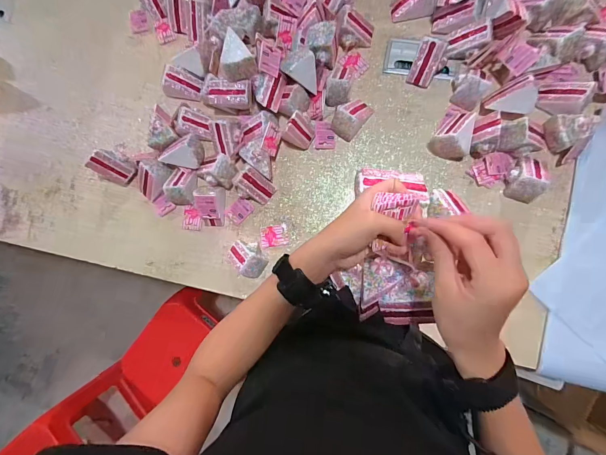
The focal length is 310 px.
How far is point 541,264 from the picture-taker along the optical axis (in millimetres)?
626

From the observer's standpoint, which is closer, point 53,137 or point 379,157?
point 379,157

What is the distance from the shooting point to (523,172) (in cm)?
58.7

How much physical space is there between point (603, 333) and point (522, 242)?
0.217 m

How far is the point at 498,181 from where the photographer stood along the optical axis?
0.637 meters

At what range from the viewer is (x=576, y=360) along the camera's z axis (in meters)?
0.607

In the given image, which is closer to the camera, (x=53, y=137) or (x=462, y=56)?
(x=462, y=56)

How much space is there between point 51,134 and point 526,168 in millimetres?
1063

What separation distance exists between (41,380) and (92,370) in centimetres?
21.7

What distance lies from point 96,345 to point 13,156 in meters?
1.219

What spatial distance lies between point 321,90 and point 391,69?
159 mm

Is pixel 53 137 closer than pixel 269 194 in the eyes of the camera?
No

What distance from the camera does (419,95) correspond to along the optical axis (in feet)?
2.211

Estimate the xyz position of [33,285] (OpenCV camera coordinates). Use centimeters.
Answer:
(-138.2, 29.5, 159.9)

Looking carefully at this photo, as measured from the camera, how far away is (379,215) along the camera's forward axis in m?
0.306

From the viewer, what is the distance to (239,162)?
0.701 metres

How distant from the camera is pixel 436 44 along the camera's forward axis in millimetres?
614

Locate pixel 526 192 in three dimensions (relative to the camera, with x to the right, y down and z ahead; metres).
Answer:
(0.429, -0.067, 0.597)

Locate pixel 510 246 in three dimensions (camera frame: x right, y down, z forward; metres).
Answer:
(0.168, 0.015, 0.252)

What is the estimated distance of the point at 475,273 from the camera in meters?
0.249

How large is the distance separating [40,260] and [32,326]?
415 millimetres
